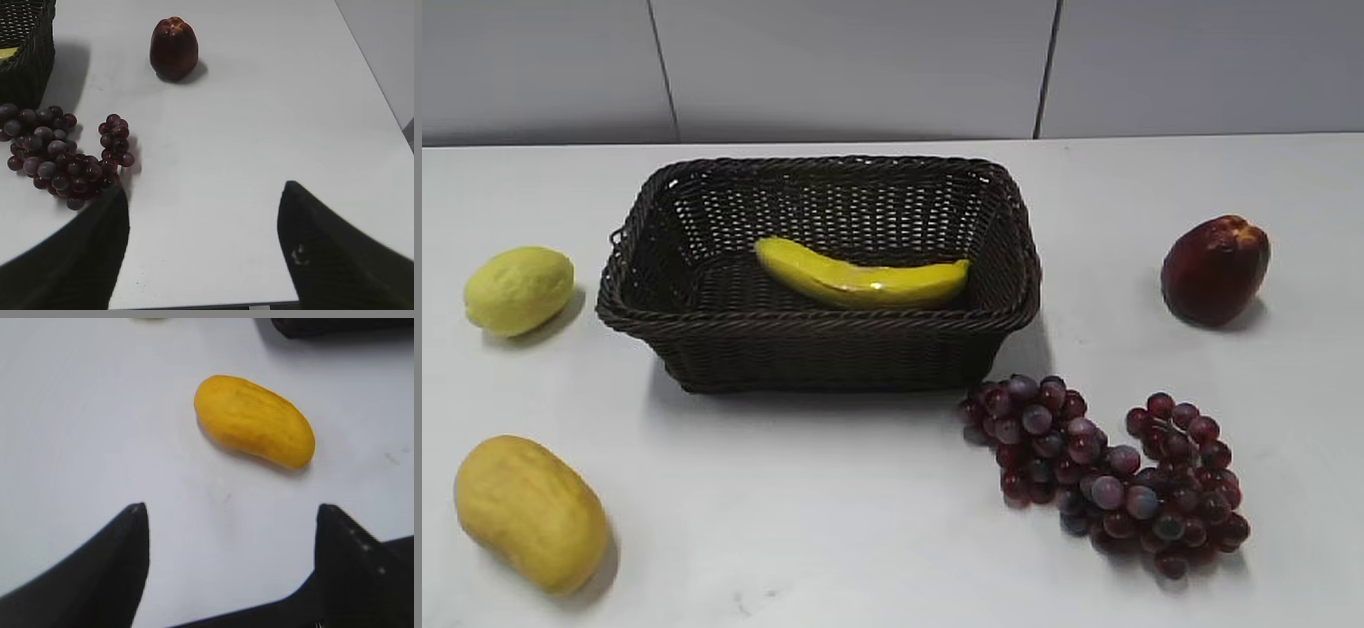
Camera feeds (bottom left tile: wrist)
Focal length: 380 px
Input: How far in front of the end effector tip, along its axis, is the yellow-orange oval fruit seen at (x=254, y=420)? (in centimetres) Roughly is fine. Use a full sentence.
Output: The axial distance from the jaws to the yellow-orange oval fruit seen at (x=254, y=420) is 21 cm.
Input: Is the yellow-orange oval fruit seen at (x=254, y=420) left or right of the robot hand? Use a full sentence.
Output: For alignment with the yellow-orange oval fruit seen at (x=254, y=420), the direction of travel is right.
